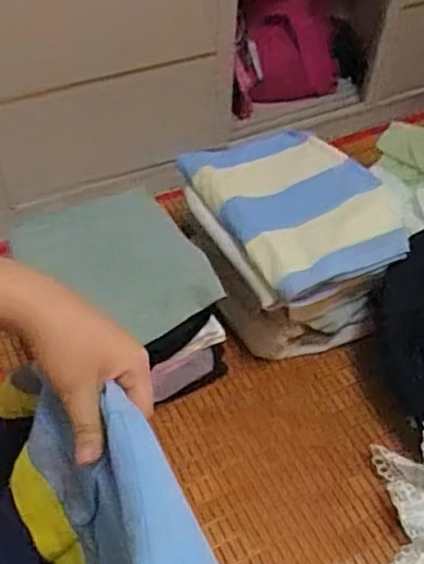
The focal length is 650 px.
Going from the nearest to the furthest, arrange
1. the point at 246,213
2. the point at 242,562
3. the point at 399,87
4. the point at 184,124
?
1. the point at 242,562
2. the point at 246,213
3. the point at 184,124
4. the point at 399,87

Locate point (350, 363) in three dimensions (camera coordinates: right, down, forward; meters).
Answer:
(0.223, 0.132, 1.023)

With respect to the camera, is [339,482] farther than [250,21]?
No

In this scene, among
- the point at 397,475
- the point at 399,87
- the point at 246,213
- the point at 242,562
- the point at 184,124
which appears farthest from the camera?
the point at 399,87

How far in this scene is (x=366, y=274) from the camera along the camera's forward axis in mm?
938

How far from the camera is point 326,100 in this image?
7.687 feet

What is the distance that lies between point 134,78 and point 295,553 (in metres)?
1.34

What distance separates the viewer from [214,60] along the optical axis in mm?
1854

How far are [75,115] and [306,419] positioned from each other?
3.721ft

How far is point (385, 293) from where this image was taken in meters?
1.04

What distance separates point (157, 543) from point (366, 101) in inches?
87.06

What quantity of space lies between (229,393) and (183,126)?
44.78 inches

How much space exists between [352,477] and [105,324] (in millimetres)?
623

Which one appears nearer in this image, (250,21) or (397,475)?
(397,475)

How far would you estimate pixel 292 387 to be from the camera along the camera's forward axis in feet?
3.31

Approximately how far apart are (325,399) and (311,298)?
0.597 feet

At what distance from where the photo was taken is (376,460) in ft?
2.97

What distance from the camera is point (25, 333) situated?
39.3 centimetres

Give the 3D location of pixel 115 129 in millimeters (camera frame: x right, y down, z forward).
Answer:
(-265, -414, 1860)

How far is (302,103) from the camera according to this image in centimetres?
234.3

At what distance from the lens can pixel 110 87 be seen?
1763 millimetres

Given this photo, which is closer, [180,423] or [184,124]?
[180,423]

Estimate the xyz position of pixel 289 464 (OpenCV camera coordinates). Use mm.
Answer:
(115, 270, 928)
